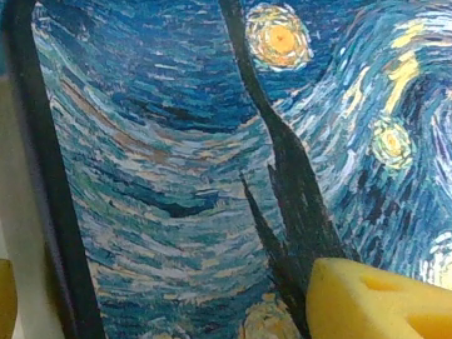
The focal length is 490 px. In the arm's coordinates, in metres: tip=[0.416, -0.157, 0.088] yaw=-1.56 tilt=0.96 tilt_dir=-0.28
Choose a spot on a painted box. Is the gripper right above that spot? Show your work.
Painted box: at (168, 163)
Where the gripper would land: (160, 253)
Gap right in the picture ≈ -0.003 m
Gap up in the picture ≈ 0.015 m
Picture right, in the arm's axes = (cos(yaw), sin(yaw)) = (cos(-1.56), sin(-1.56)) = (0.011, -1.000)
Picture up, in the arm's axes = (-sin(yaw), cos(yaw)) = (1.000, 0.011)
Move = gap right · picture right + gap up · picture up = -0.003 · (0.011, -1.000) + 0.015 · (1.000, 0.011) = (0.015, 0.003) m
New position = tip + move = (0.416, -0.157) + (0.015, 0.003) = (0.431, -0.154) m
Distance to move = √(0.015² + 0.003²) = 0.015 m
Lined up (within 0.02 m)? 0.015 < 0.02, so yes
